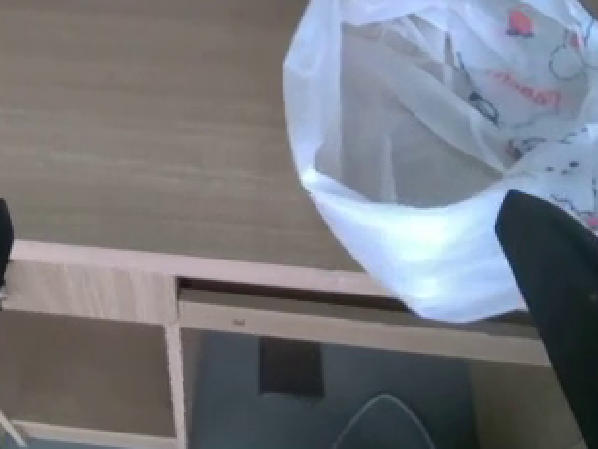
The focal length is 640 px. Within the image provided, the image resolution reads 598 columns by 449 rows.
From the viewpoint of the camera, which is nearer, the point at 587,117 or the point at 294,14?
the point at 587,117

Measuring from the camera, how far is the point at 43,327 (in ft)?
3.322

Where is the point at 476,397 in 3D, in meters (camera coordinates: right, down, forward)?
(0.307, 0.305, 1.181)

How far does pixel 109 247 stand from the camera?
0.451m

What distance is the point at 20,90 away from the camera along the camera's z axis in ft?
1.744

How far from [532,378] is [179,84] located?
0.703 metres

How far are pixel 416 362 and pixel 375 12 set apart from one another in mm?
778

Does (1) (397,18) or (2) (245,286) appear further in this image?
(1) (397,18)

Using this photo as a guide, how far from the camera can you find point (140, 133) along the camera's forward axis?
52.2 centimetres

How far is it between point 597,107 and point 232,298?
0.321 m

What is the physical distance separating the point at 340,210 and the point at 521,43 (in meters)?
0.293

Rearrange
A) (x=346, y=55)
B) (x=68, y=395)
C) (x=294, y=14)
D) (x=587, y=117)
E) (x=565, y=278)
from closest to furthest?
(x=565, y=278) → (x=587, y=117) → (x=346, y=55) → (x=294, y=14) → (x=68, y=395)

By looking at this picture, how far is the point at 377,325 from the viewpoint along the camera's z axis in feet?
1.874

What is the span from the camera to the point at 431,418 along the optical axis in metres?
1.158

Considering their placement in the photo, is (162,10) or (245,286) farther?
(162,10)

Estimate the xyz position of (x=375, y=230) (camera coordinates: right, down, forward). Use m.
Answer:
(0.045, 0.004, 0.396)

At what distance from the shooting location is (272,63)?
594mm

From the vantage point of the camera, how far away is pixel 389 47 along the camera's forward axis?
0.604m

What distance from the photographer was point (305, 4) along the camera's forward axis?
65.2cm

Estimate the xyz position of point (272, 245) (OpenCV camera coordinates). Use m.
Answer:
(-0.020, 0.016, 0.475)

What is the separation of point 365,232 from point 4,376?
718 mm

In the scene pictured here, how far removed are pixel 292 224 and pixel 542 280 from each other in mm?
370

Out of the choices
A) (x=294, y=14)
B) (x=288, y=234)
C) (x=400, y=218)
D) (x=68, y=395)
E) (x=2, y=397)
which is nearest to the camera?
(x=400, y=218)
